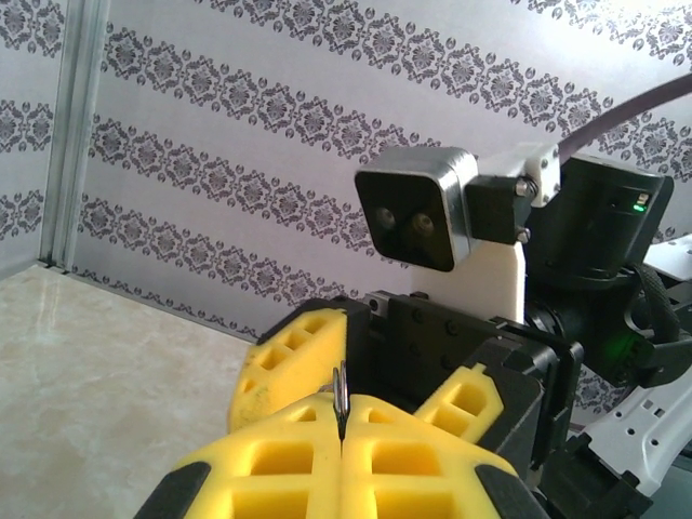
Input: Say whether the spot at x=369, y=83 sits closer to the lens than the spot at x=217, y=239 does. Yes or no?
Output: yes
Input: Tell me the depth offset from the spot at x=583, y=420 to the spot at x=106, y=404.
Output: -29.4 cm
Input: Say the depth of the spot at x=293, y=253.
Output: 70.5 cm
